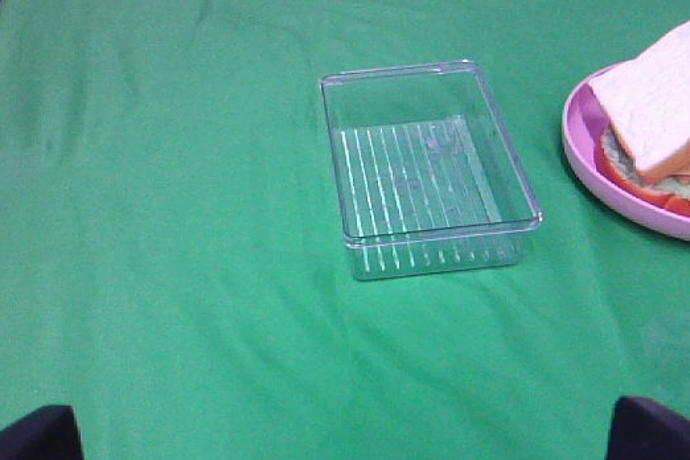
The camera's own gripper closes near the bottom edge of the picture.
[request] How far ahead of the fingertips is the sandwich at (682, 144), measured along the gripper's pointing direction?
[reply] 36 cm ahead.
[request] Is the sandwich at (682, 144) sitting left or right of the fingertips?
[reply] Pretty sure it's right.
